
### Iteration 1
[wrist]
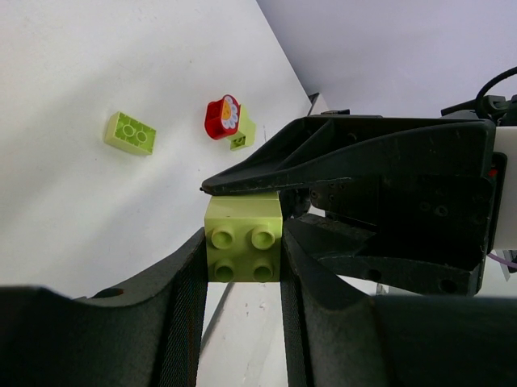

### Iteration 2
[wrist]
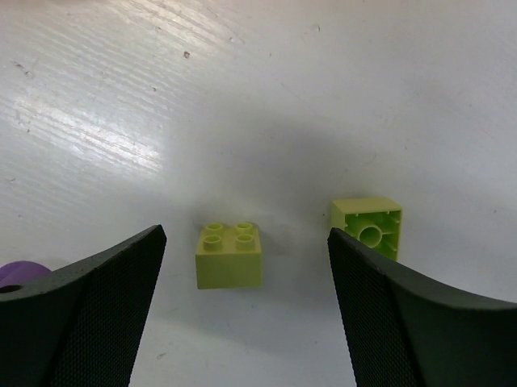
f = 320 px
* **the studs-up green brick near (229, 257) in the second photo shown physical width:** 3.2 cm
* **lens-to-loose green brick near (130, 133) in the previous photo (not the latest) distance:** 34.0 cm
